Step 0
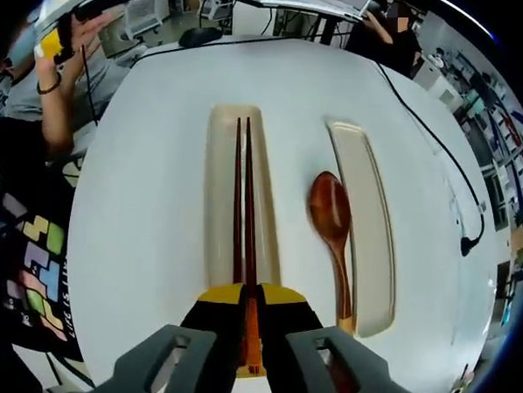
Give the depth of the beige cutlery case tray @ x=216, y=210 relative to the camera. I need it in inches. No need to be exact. 6 inches
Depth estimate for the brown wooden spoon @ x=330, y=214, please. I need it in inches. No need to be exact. 6 inches
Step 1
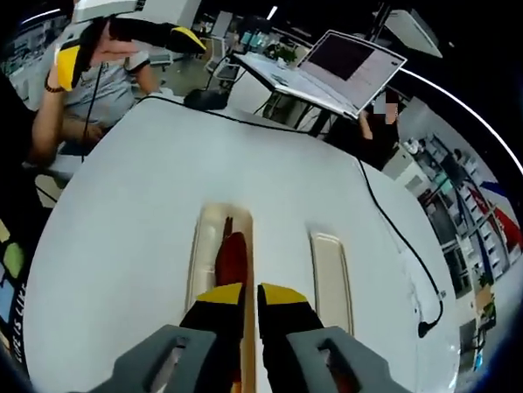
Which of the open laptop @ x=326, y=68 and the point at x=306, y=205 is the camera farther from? the open laptop @ x=326, y=68
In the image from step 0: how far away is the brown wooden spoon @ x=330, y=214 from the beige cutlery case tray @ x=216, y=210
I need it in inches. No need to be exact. 4 inches
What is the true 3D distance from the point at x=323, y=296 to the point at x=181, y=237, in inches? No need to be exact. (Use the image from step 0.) 5 inches
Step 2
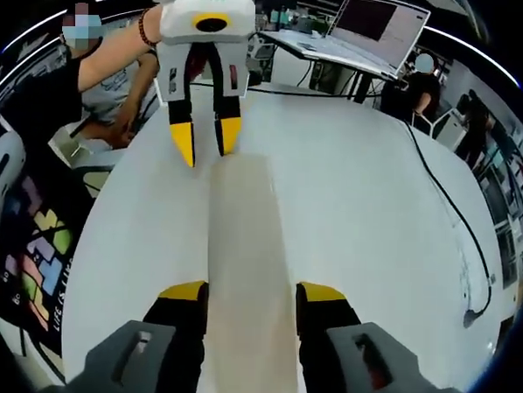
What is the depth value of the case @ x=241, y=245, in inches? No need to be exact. 6 inches
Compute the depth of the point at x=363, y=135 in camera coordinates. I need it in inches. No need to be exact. 12 inches
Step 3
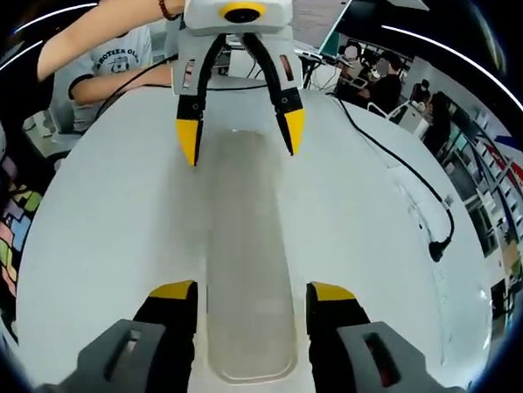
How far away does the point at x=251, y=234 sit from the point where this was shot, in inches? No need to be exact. 6 inches
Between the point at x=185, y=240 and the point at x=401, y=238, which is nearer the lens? the point at x=185, y=240
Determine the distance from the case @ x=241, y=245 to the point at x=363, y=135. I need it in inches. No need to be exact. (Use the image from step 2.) 12 inches
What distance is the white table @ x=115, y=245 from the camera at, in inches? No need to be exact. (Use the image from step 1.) 5 inches
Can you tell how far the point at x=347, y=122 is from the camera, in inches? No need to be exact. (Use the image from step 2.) 12 inches
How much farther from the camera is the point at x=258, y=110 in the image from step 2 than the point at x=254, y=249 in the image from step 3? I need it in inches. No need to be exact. 6 inches
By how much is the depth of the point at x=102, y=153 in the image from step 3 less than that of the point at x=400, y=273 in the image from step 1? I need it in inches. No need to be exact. 3 inches
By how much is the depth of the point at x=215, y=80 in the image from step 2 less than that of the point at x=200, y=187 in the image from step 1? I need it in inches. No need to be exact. 2 inches
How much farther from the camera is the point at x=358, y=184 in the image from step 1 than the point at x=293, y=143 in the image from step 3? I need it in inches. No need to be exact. 9 inches
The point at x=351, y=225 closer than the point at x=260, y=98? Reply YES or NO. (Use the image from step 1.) YES
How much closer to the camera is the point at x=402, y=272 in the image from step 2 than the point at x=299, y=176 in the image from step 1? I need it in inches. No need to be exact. 6 inches
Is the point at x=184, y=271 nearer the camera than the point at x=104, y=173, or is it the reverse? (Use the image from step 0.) the point at x=184, y=271
